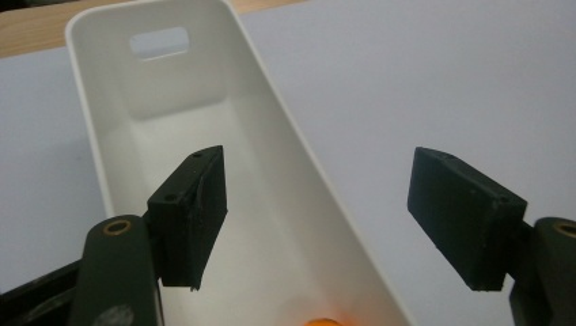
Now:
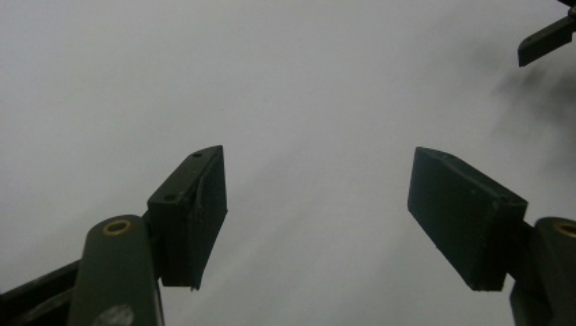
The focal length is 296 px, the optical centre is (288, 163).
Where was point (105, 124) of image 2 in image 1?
[357, 133]
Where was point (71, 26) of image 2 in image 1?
[334, 52]
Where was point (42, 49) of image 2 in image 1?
[317, 66]
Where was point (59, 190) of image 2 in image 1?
[328, 171]
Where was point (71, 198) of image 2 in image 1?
[336, 179]
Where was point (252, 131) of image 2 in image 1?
hidden
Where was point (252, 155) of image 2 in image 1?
hidden
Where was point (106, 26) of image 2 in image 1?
[357, 58]
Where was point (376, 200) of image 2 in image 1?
hidden
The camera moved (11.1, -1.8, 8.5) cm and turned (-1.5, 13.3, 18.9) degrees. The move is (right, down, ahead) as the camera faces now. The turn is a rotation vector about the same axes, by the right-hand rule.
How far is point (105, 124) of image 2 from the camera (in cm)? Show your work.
Same point in image 1: (357, 133)
Lens distortion: small
With the camera's turn undone = (357, 133) rotated by (1.5, -13.3, -18.9) degrees = (274, 117)
Disparity in x = 274 - 105 = 169 px
Pixels from centre = 274 - 288 = -14 px
Depth = (focal length × move right - pixels from centre × move ahead) / disparity = (296 × 11.1 - (-14) × 8.5) / 169 = (3285.6 - (-119)) / 169 = 3404.6 / 169 = 20.1 cm
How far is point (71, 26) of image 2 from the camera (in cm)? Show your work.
Same point in image 1: (334, 52)
Lens distortion: small
With the camera's turn undone = (334, 52) rotated by (1.5, -13.3, -18.9) degrees = (226, 45)
Disparity in x = 226 - 71 = 155 px
Pixels from centre = 226 - 288 = -62 px
Depth = (focal length × move right - pixels from centre × move ahead) / disparity = (296 × 11.1 - (-62) × 8.5) / 155 = (3285.6 - (-527)) / 155 = 3812.6 / 155 = 24.6 cm
